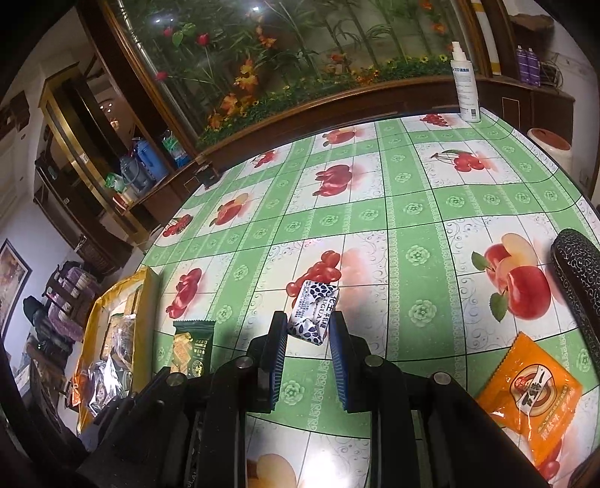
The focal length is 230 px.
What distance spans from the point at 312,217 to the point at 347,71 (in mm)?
1062

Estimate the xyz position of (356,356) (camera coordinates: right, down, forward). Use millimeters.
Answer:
(20, 38, 82)

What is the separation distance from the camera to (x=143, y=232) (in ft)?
6.03

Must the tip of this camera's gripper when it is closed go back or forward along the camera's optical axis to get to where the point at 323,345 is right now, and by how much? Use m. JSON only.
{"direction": "forward", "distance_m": 0.048}

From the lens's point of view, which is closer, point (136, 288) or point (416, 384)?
point (416, 384)

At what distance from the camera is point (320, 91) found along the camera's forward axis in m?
0.96

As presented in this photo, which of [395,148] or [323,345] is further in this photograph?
[395,148]

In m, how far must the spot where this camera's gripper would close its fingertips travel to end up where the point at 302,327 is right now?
0.008

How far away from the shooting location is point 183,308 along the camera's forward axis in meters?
0.28

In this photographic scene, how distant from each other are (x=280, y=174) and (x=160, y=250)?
31.9 cm

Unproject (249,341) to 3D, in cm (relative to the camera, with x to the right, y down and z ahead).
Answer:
(-5.4, 7.9, 20.8)

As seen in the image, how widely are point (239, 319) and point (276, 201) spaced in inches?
8.05

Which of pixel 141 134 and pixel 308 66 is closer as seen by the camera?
pixel 308 66

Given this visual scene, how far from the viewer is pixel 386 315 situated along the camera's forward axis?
172 millimetres

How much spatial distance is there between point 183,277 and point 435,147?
0.45 metres

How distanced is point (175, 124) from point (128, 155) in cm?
55.3

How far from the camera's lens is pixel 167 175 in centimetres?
136.7

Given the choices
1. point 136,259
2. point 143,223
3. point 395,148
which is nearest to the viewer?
point 395,148

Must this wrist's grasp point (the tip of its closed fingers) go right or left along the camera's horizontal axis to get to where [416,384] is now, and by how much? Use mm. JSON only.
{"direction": "right", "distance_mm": 38}

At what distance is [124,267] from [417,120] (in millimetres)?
3930

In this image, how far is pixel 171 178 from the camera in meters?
1.29

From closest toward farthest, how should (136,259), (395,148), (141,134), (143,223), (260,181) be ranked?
(395,148) → (260,181) → (141,134) → (143,223) → (136,259)

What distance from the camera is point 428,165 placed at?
0.892ft

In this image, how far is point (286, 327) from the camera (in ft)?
0.38

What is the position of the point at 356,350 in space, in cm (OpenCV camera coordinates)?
(2.0, 3.7, 8.6)

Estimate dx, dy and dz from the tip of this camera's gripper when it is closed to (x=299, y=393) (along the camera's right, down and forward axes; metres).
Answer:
(-0.006, 0.067, 0.028)

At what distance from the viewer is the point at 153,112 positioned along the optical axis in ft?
3.66
